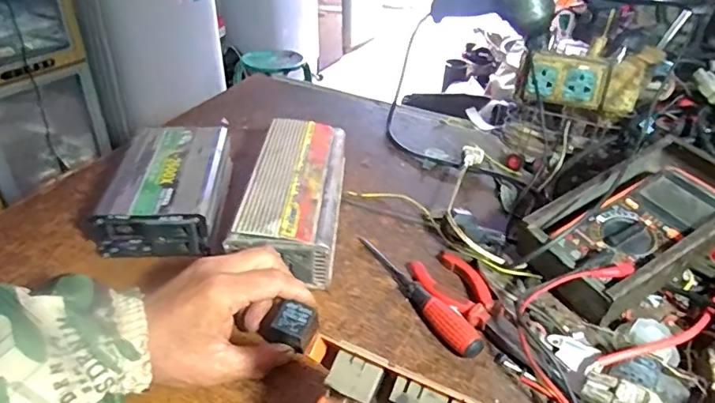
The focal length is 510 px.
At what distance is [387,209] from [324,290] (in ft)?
0.473

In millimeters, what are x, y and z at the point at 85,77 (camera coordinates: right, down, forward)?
(-986, -451, 1863)

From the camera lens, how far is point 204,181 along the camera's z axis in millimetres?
506

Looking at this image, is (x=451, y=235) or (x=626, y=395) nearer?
(x=626, y=395)

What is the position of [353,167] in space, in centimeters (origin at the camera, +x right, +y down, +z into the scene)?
(-0.4, -4.3, 63.8)

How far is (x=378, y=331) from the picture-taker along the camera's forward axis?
1.421 feet

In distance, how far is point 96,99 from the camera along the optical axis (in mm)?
1992

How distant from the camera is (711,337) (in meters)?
0.429

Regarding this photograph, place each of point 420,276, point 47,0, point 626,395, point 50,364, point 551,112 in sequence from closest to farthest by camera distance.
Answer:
point 50,364 → point 626,395 → point 420,276 → point 551,112 → point 47,0

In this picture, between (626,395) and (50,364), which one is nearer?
(50,364)

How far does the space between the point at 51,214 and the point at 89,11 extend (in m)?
1.501

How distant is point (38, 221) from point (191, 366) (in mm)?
281

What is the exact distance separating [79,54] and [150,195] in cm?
161.6

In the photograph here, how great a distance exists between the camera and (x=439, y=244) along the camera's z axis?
1.727 ft

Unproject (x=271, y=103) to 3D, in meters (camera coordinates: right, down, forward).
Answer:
(-0.127, -0.144, 0.761)

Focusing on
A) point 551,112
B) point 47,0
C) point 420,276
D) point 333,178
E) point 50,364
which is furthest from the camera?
point 47,0

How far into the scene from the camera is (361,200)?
58.5 cm

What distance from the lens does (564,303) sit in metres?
0.467

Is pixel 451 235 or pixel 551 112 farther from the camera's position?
pixel 551 112

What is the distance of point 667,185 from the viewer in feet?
1.618

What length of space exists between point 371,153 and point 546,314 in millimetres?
306

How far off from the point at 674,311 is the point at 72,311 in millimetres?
491

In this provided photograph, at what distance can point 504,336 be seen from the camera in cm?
41.8
